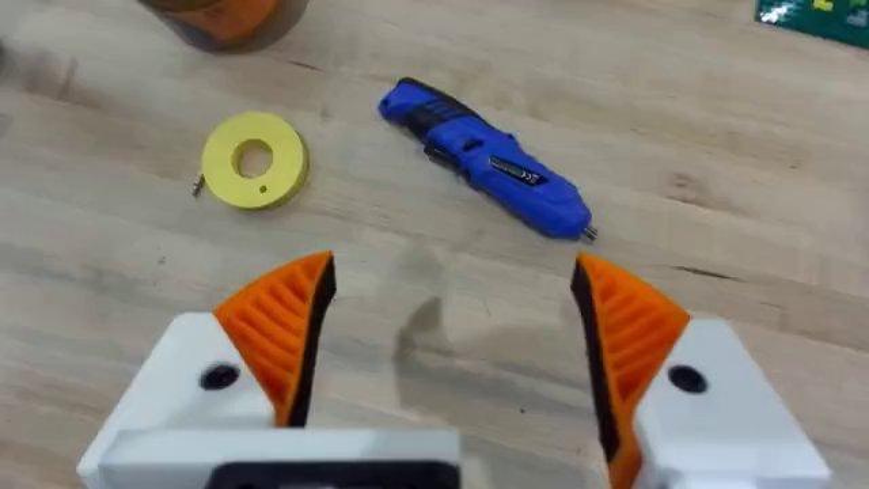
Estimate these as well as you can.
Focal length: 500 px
gripper opening for the smooth yellow plastic disc ... 9.2 cm
the smooth yellow plastic disc distance to camera ... 43.4 cm
